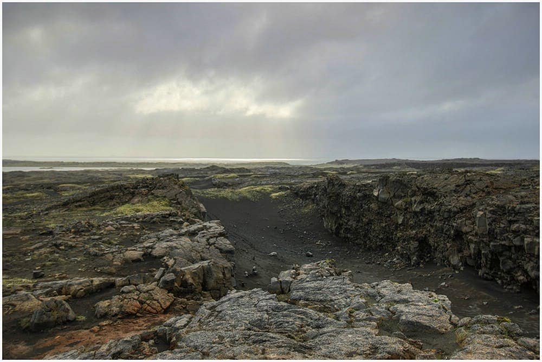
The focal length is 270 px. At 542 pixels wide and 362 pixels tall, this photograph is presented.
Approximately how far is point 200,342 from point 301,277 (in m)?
7.83

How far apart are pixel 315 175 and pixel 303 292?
2622 inches

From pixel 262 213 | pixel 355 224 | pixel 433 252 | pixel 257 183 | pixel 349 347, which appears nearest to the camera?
pixel 349 347

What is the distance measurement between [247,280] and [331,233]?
56.2ft

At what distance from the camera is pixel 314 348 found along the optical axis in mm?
8406

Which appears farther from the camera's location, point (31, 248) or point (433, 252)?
point (433, 252)

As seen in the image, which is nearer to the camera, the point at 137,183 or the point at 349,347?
the point at 349,347

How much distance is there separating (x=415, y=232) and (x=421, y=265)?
106 inches

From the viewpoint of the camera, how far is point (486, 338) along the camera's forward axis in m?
8.55

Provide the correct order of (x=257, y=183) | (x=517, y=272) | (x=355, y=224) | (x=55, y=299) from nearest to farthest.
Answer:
(x=55, y=299)
(x=517, y=272)
(x=355, y=224)
(x=257, y=183)

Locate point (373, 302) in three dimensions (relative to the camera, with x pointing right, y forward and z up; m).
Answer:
(4.66, 12.19, -5.54)

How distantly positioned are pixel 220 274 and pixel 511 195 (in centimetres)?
1859

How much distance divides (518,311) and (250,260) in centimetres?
1521

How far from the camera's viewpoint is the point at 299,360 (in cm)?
766

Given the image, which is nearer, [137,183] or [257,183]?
[137,183]

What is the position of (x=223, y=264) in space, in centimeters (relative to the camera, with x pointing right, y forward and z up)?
(-278, 1566, -486)

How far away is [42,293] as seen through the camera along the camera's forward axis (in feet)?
38.3

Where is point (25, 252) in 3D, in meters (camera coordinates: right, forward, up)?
(-14.82, 16.14, -4.29)

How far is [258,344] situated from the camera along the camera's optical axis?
28.2ft

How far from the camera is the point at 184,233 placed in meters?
19.0

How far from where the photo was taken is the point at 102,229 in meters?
19.6

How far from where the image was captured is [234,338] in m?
8.98

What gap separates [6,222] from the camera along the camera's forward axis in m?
23.4
